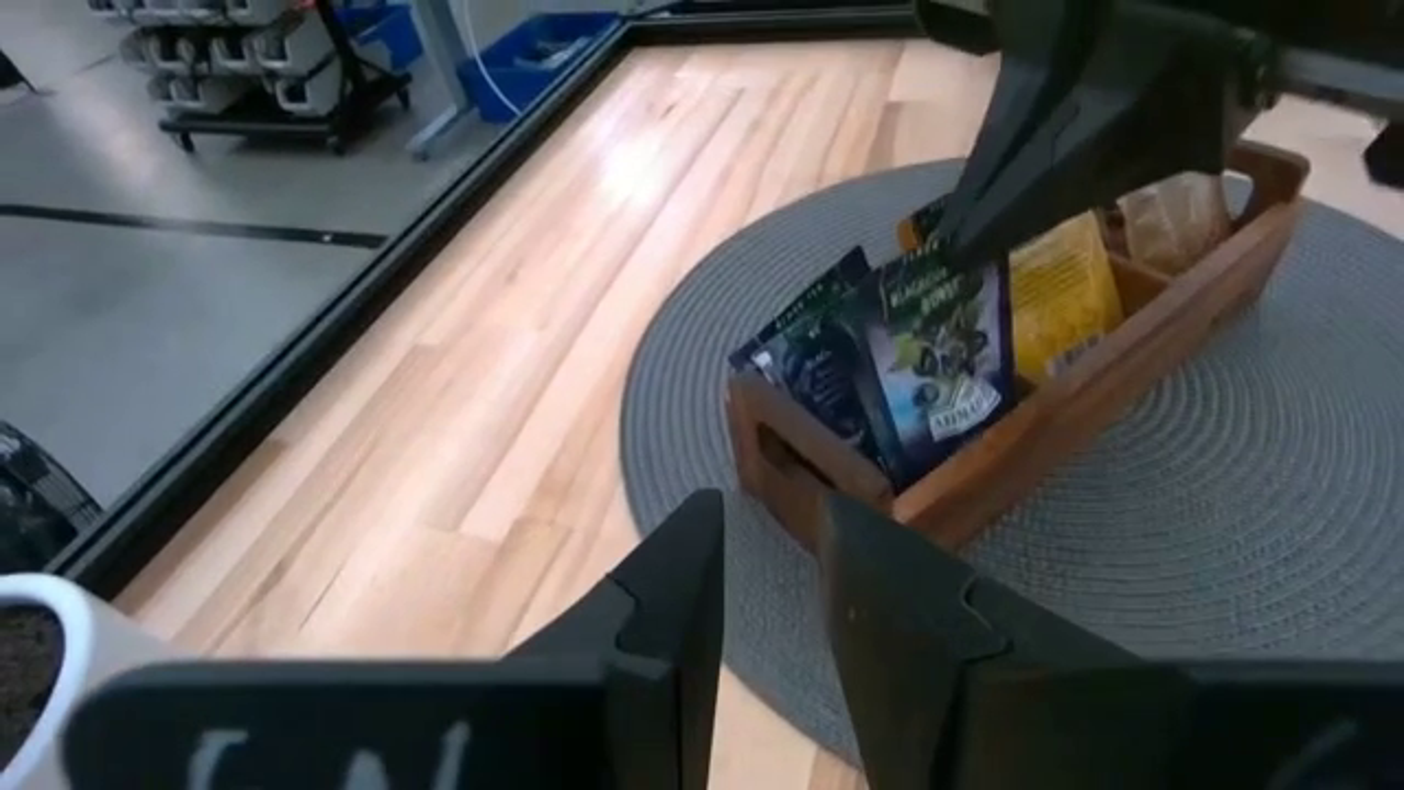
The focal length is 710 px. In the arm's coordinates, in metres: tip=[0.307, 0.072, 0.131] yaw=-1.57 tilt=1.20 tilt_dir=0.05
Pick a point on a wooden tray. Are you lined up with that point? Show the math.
Wooden tray: pixel (797, 461)
Where the gripper would land if lowered straight down: below the picture
Gap right in the picture: about 0.007 m
Gap up in the picture: about 0.091 m
Picture right, in the arm's axes = (cos(yaw), sin(yaw)) = (cos(-1.57), sin(-1.57)) = (0.001, -1.000)
Picture up, in the arm's axes = (-sin(yaw), cos(yaw)) = (1.000, 0.001)
Move = gap right * picture right + gap up * picture up = 0.007 * (0.001, -1.000) + 0.091 * (1.000, 0.001) = (0.091, -0.007) m
New position = tip + move = (0.307, 0.072) + (0.091, -0.007) = (0.398, 0.065) m
Distance to move = sqrt(0.091^2 + (-0.007)^2) = 0.091 m
Lined up (within 0.02 m)? 0.091 >= 0.02, so no
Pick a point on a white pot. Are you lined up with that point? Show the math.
White pot: pixel (110, 646)
Where the gripper would land if lowered straight down: below the picture
Gap right in the picture: about -0.191 m
Gap up in the picture: about 0.034 m
Picture right, in the arm's axes = (cos(yaw), sin(yaw)) = (cos(-1.57), sin(-1.57)) = (0.001, -1.000)
Picture up, in the arm's axes = (-sin(yaw), cos(yaw)) = (1.000, 0.001)
Move = gap right * picture right + gap up * picture up = -0.191 * (0.001, -1.000) + 0.034 * (1.000, 0.001) = (0.034, 0.191) m
New position = tip + move = (0.307, 0.072) + (0.034, 0.191) = (0.341, 0.263) m
Distance to move = sqrt(0.034^2 + 0.191^2) = 0.194 m
Lined up (within 0.02 m)? 0.194 >= 0.02, so no
